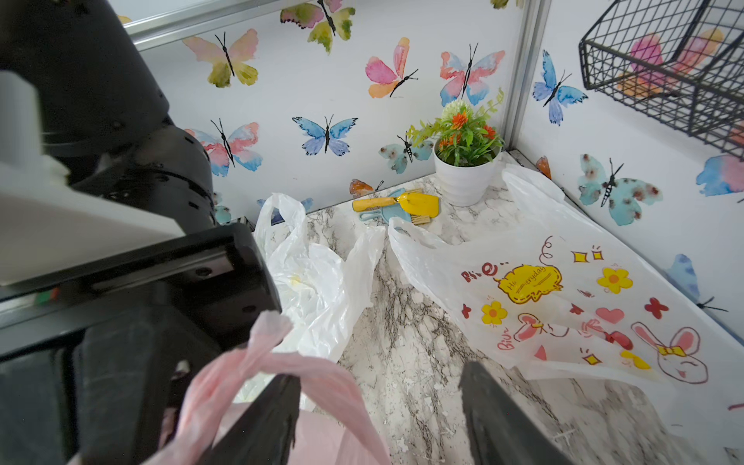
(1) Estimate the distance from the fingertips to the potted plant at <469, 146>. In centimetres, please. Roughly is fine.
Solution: Around 44 cm.
